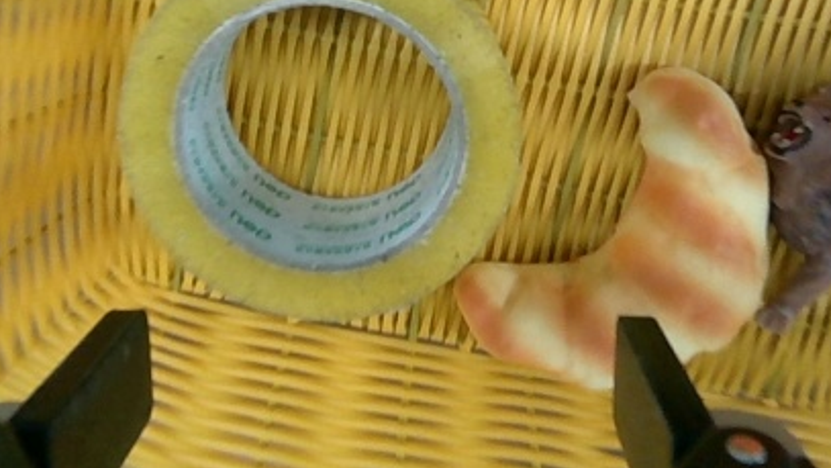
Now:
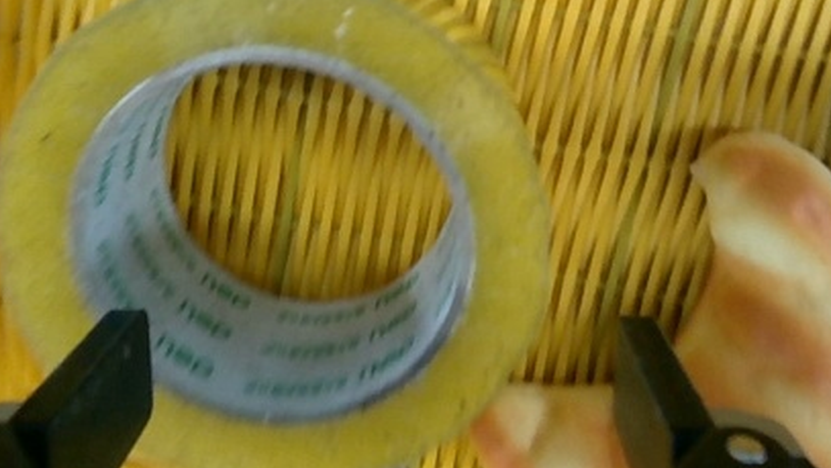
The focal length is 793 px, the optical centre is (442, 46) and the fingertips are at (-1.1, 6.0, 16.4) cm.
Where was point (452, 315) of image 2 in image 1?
[449, 192]
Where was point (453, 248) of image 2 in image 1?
[450, 146]
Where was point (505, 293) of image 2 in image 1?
[489, 174]
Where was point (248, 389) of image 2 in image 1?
[298, 249]
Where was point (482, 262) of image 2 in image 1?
[473, 151]
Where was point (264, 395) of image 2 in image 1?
[310, 253]
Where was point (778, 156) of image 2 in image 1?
[690, 83]
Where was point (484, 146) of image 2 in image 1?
[475, 66]
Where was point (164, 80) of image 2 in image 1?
[246, 18]
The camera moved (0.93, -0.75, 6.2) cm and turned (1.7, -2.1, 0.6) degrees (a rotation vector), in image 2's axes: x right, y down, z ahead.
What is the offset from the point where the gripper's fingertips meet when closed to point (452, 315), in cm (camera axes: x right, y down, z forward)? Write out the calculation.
Match in image 1: (449, 192)
Lens distortion: small
Corrected for the turn = (449, 192) rotated by (-1.7, 2.1, -0.6) degrees = (480, 216)
Shift in y = 216 − 315 = -99 px
Pixels from centre = 216 − 46 = 170 px
Depth = (focal length × move down − pixels from centre × move ahead) / shift = (793 × (-0.75) − 170 × 6.2) / (-99) = (-594.75 − 1054) / (-99) = -1648.75 / (-99) = 16.7 cm
Right of the camera = (x − centre x) × depth / focal length = (452 − 442) × 16.7 / 793 = 0.2 cm
Down from the camera = (y − centre y) × depth / focal length = (315 − 46) × 16.7 / 793 = 5.7 cm
From the fingertips = (right, down, depth) − fingertips = (0.2, 5.7, 16.7) − (-1.1, 6.0, 16.4) = (1.3, -0.3, 0.3) cm
Between the fingers? yes
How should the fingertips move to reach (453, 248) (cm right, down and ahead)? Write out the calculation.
Match in image 1: (450, 146)
Lens distortion: small
Corrected for the turn = (450, 146) rotated by (-1.7, 2.1, -0.6) degrees = (480, 170)
Shift in y = 170 − 248 = -78 px
Pixels from centre = 170 − 46 = 124 px
Depth = (focal length × move down − pixels from centre × move ahead) / shift = (793 × (-0.75) − 124 × 6.2) / (-78) = (-594.75 − 768.8) / (-78) = -1363.55 / (-78) = 17.5 cm
Right of the camera = (x − centre x) × depth / focal length = (453 − 442) × 17.5 / 793 = 0.2 cm
Down from the camera = (y − centre y) × depth / focal length = (248 − 46) × 17.5 / 793 = 4.5 cm
From the fingertips = (right, down, depth) − fingertips = (0.2, 4.5, 17.5) − (-1.1, 6.0, 16.4) = (1.3, -1.5, 1.1) cm
Between the fingers? maybe
